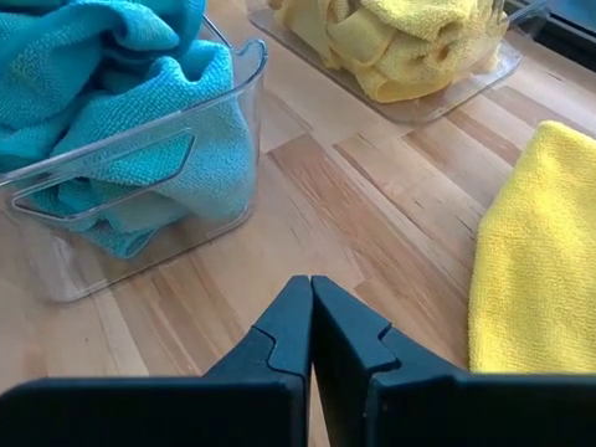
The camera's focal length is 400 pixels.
I'd like the distance from the camera to the surface at (594, 205). about 0.22 m
What is the distance between the camera and the surface at (411, 168)? about 0.29 m
If I'm looking through this camera, how far away is the surface at (279, 256)? about 0.25 m
If I'm looking through this camera, how far away is the surface at (320, 82)? about 0.34 m
Find out if the surface at (117, 45) is farther than 0.27 m from the camera
True or false? false
